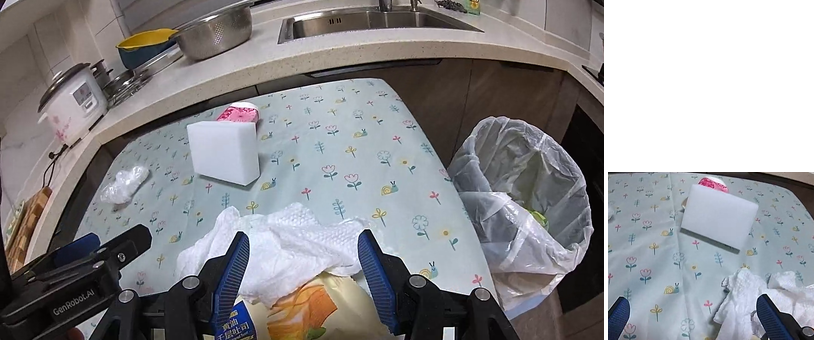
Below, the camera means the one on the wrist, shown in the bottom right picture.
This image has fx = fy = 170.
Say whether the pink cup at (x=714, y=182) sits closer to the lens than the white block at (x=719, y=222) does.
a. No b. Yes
a.
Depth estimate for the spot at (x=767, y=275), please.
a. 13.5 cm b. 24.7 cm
b.
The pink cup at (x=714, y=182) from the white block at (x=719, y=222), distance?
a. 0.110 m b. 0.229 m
a.
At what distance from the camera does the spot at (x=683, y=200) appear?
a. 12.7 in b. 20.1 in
a.
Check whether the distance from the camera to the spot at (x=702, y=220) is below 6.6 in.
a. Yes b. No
b.
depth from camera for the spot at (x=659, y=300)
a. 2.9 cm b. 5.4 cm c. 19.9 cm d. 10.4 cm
c.
